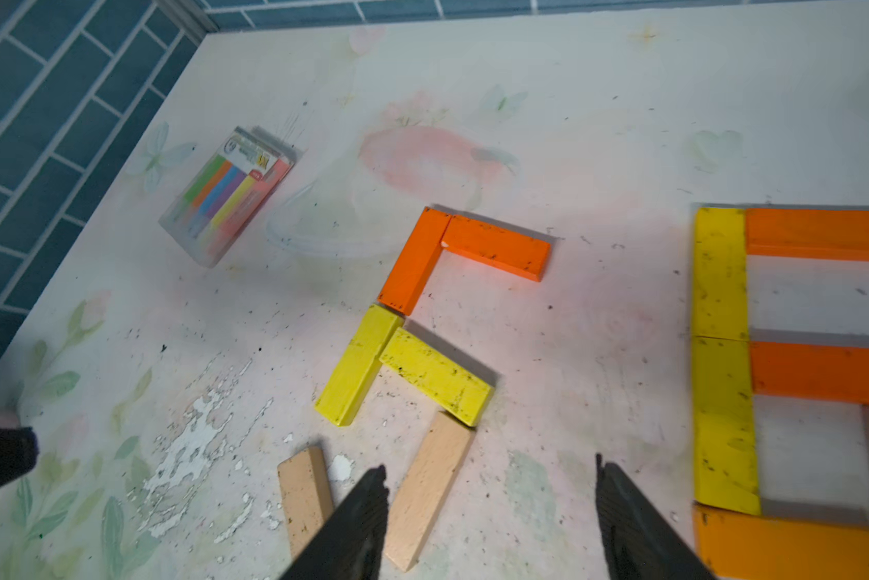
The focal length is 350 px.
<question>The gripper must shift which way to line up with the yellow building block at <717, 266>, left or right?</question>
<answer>right</answer>
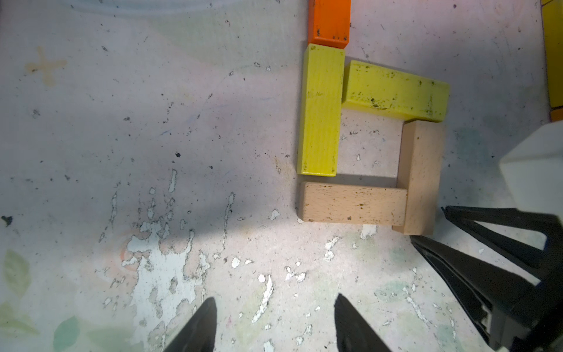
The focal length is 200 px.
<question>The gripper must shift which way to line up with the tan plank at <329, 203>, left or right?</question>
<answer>right</answer>
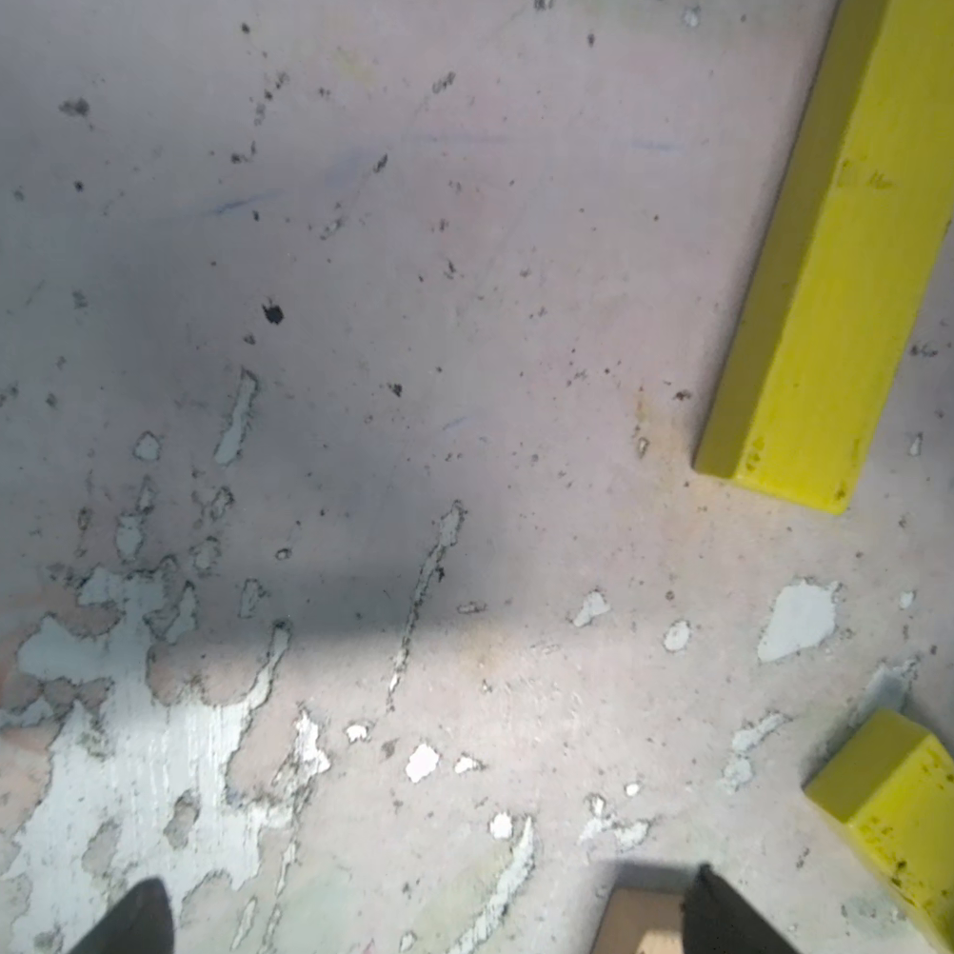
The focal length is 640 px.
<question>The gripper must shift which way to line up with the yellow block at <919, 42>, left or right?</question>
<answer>right</answer>
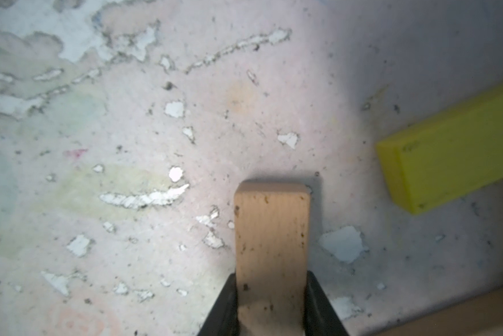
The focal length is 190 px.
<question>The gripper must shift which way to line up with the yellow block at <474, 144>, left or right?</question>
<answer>right</answer>
